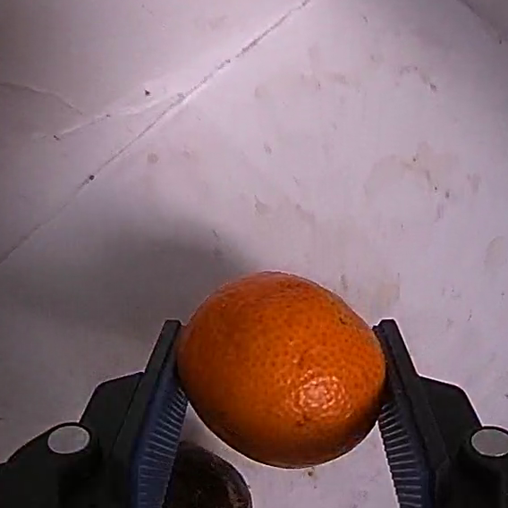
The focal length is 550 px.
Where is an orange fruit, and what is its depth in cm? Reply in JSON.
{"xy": [277, 365], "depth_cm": 8.6}
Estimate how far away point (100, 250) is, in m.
0.170
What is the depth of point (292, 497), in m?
0.148
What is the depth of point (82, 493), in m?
0.065
